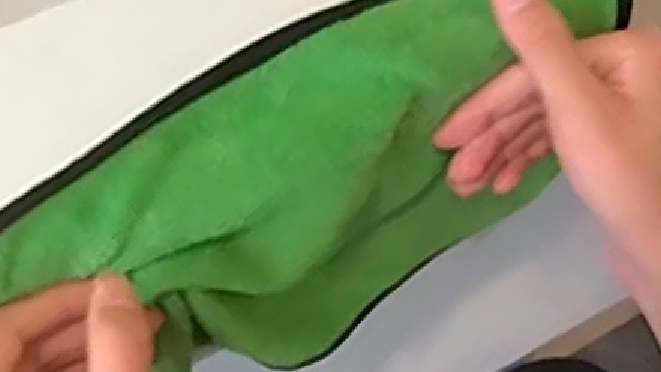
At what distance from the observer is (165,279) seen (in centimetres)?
35.4

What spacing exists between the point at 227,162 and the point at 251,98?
0.03 metres

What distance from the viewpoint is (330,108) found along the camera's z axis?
35.0 centimetres

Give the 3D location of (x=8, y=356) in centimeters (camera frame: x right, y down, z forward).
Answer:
(-10.1, 5.3, 31.8)

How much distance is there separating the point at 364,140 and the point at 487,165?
0.06 metres

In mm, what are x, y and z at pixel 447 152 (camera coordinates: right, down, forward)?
(46, -13, 397)

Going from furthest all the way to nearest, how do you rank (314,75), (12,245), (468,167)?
(468,167) → (314,75) → (12,245)

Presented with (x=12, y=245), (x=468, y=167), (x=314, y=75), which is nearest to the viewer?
(x=12, y=245)

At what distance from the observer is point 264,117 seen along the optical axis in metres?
0.35

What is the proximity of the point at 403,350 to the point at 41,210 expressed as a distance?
1.624 feet

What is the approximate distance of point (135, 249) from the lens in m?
0.34

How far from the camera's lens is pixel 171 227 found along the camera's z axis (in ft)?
1.11

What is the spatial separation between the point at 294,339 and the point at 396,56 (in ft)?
0.44

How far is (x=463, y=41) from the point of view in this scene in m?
0.37

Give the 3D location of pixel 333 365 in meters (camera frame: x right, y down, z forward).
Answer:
(0.002, 0.136, 0.771)

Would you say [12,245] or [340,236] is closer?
[12,245]

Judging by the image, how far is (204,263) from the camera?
0.36 meters

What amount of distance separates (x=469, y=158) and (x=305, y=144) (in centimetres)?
7.6

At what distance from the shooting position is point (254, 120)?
0.34 metres

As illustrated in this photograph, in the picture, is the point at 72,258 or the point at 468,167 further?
the point at 468,167

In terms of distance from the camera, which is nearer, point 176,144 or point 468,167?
point 176,144

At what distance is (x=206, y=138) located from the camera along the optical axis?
33.7 cm

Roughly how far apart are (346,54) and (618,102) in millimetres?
97
